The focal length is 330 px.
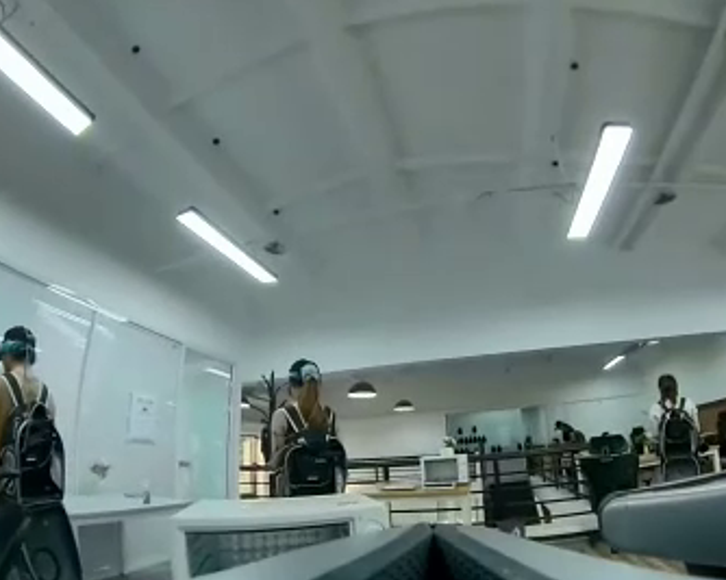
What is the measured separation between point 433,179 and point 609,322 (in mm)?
2648

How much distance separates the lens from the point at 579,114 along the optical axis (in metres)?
2.479

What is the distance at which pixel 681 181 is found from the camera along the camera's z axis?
2.493m

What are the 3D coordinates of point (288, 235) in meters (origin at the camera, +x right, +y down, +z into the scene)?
(-0.911, -0.670, 4.126)

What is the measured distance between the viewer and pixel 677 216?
3001mm

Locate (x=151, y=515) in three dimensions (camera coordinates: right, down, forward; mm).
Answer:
(-1535, 1427, 1772)

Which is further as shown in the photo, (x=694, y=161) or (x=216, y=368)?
(x=216, y=368)

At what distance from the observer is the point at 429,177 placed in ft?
11.384

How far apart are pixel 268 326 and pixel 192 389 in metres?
1.366

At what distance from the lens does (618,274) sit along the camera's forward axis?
11.250 feet

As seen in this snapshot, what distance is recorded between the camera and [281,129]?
2.996 m

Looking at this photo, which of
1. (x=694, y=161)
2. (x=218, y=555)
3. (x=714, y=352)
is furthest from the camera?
(x=714, y=352)

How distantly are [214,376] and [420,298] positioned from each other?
2.809 metres

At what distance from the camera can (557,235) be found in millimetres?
3826

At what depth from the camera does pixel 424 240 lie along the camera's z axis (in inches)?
162.90

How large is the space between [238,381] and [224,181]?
8.274ft

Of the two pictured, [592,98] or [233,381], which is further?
[233,381]

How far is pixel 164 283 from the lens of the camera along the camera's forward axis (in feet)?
12.005

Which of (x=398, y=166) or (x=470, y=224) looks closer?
(x=398, y=166)

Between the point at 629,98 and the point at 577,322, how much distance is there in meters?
2.438

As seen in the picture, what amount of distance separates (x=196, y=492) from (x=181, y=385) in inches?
48.23

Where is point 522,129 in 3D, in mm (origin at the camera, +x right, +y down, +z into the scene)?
(1390, -1552, 2775)

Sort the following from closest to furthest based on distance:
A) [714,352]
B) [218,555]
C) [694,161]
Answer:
1. [218,555]
2. [694,161]
3. [714,352]
